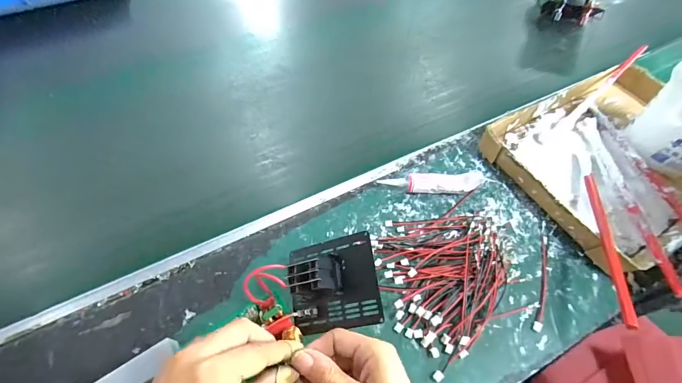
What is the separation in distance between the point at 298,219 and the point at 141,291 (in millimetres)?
194

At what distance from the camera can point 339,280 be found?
33.1 centimetres

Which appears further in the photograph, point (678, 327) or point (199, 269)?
point (678, 327)

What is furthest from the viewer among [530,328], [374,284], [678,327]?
[678,327]

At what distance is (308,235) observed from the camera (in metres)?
0.41

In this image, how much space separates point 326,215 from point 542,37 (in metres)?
0.67

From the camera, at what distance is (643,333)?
753 millimetres

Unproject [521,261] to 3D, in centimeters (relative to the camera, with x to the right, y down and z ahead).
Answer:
(21.3, 8.2, 39.0)

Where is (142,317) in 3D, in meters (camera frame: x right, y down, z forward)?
(-0.213, 0.136, 0.354)

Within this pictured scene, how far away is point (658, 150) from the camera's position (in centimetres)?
45.6

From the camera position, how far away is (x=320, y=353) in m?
0.26

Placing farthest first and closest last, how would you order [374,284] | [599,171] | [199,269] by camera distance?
[599,171] > [199,269] > [374,284]

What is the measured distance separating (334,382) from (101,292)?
30.0 cm

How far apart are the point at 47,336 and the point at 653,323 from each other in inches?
44.07

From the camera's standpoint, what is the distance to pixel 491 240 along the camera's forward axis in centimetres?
37.8

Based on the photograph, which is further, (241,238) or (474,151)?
(474,151)

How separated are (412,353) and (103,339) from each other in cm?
32.0

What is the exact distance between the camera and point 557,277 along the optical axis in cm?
38.1

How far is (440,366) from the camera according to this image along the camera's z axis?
325 millimetres

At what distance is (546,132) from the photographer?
499 mm

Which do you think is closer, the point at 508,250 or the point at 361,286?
the point at 361,286

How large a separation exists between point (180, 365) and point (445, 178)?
0.35 metres

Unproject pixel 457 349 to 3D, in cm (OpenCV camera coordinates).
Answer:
(11.7, 15.9, 33.1)
